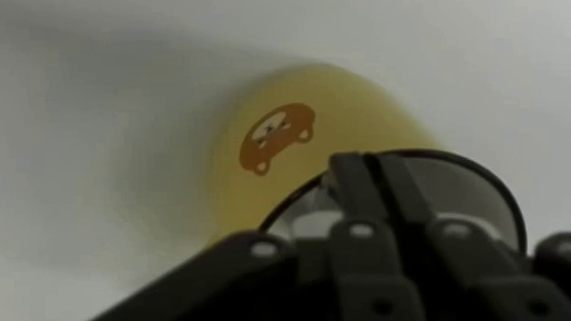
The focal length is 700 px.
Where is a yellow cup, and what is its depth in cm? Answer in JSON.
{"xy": [316, 111], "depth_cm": 23.4}
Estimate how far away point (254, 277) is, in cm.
11.2
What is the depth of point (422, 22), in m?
0.272
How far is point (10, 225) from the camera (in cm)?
27.6
